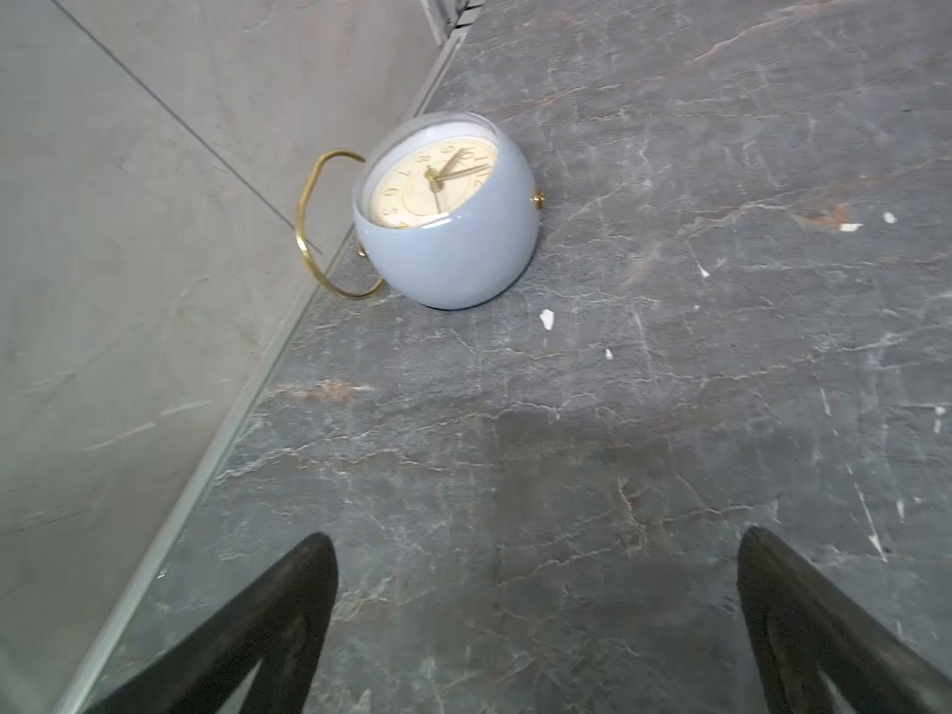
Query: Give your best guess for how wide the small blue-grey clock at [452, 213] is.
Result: 9.3 centimeters
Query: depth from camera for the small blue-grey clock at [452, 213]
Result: 16.5 centimeters
